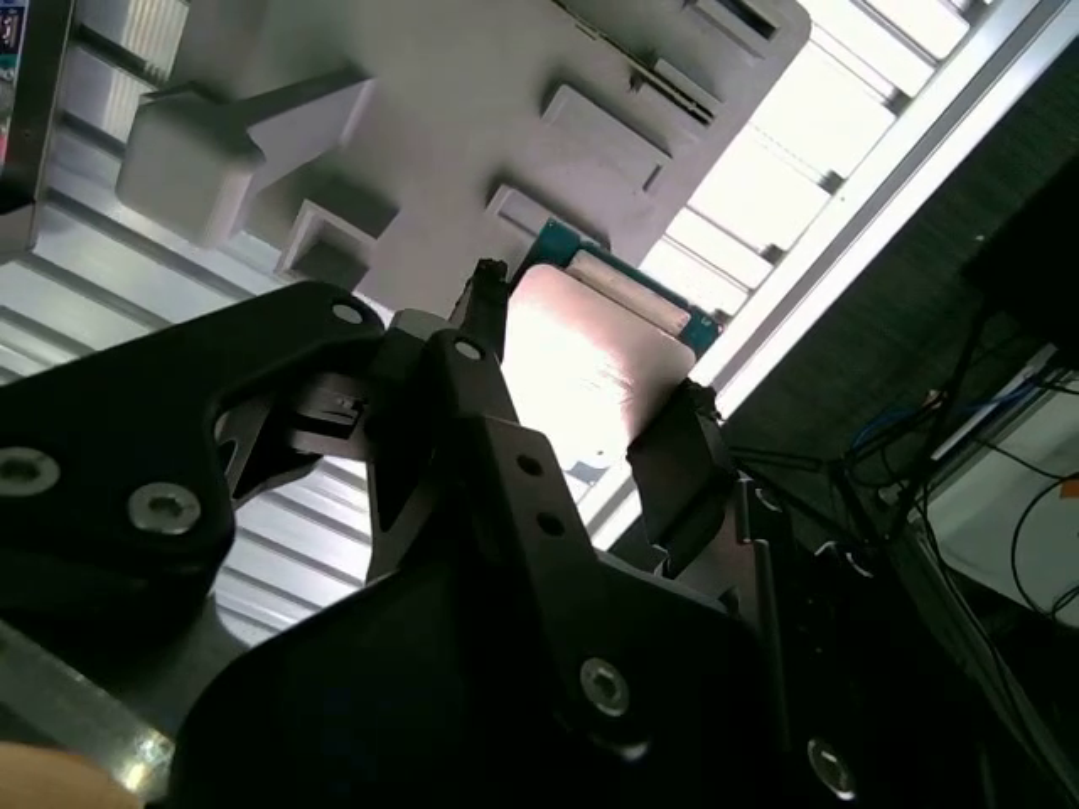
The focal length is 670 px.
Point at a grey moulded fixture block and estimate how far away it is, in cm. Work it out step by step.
Pixel: (616, 144)
Edges: (551, 98), (656, 175)
Size in pixels = √((656 - 551)² + (175 - 98)²) = 130 px
Physical size ≈ 5.4 cm
Distance = focal length × physical size / size in pixels = 670 × 5.4 / 130 = 27.8 cm
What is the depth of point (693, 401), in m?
0.143
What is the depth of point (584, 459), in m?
0.158
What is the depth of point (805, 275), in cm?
32.3
